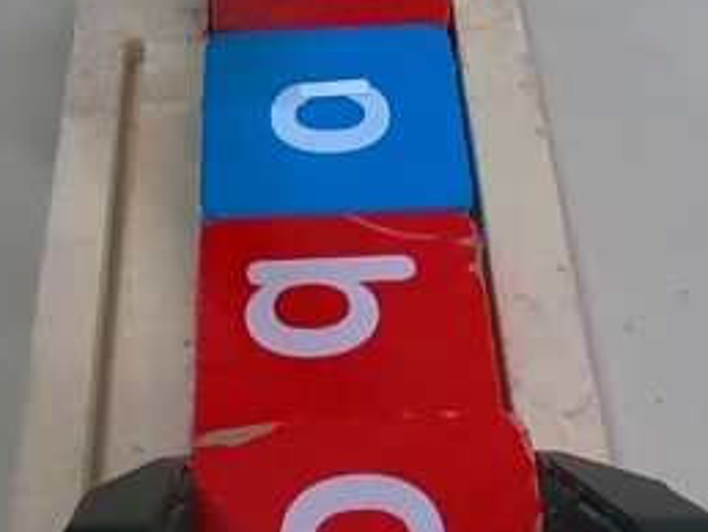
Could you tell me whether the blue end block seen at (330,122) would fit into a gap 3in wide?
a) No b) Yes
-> b) Yes
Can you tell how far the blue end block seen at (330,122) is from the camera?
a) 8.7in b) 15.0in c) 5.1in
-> c) 5.1in
